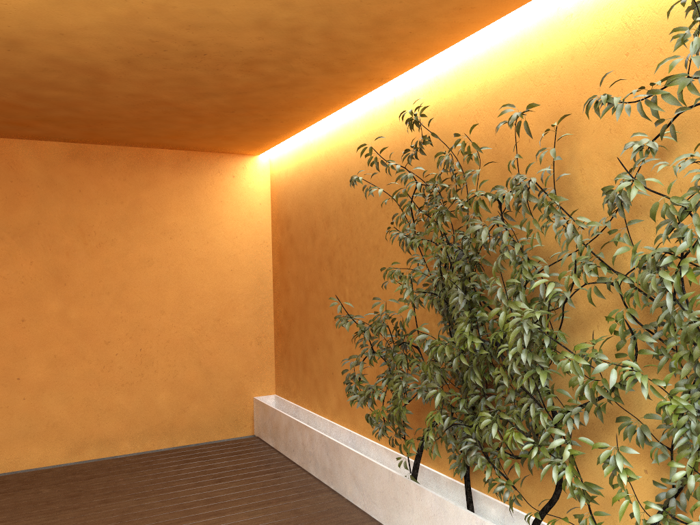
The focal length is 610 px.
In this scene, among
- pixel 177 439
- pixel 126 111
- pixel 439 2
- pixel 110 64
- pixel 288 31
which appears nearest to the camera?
pixel 439 2

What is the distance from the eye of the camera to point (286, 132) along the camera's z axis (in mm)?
5564

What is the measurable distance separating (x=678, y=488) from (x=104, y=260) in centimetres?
511

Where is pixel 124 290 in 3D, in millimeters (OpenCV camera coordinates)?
(-2202, 270, 5909)

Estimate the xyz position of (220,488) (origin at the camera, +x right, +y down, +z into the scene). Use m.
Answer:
(-1.03, 1.80, 4.83)

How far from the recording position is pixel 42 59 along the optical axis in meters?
3.55

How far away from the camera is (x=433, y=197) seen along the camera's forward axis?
142 inches

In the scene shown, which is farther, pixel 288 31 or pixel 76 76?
pixel 76 76

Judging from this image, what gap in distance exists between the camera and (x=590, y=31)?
2.80 m

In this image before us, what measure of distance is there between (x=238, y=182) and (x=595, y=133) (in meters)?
4.36

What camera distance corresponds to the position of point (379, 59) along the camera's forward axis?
370 cm

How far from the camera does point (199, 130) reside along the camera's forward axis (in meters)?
5.40

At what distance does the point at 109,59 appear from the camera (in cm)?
358

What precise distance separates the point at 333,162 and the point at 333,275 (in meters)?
0.98

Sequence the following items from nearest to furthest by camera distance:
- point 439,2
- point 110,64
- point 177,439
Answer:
point 439,2
point 110,64
point 177,439

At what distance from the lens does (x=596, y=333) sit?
9.16 ft

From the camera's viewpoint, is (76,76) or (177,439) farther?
(177,439)

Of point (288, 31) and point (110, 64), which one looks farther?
point (110, 64)

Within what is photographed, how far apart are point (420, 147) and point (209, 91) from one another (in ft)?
5.28

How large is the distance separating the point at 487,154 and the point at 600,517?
1937 mm

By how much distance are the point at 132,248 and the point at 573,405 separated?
461 cm

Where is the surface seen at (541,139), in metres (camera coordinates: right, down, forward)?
(0.97, -0.63, 3.07)

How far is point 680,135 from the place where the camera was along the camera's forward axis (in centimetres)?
241
